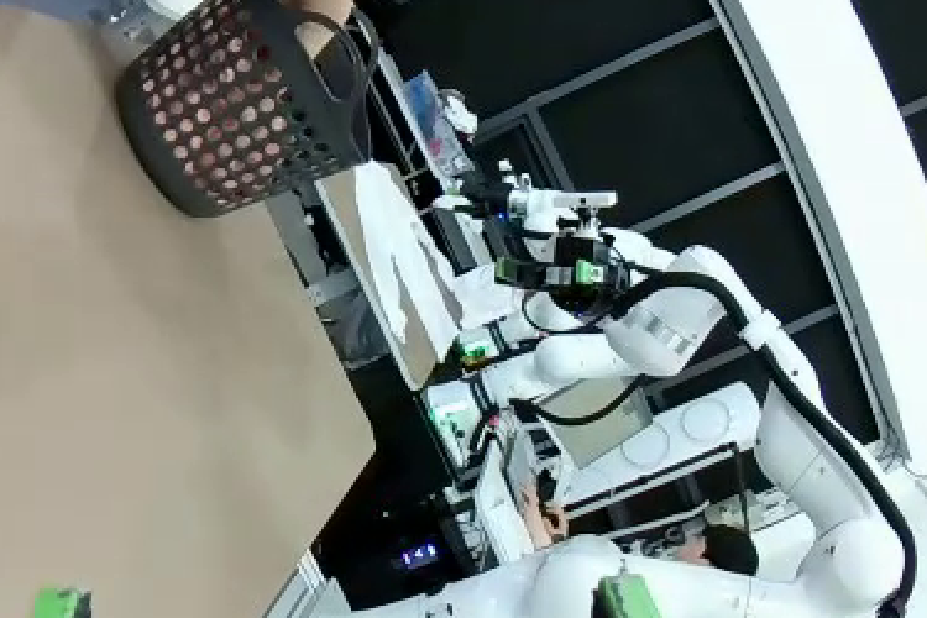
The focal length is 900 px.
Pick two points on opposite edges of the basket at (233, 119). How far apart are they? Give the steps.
Physical size ≈ 20.9 cm
Opposite edges: (199, 9), (312, 180)
Size in the image = √((312 − 199)² + (180 − 9)²) = 205 px
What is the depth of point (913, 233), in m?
4.122
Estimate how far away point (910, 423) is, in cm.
434.2
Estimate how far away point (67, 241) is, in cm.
69.2
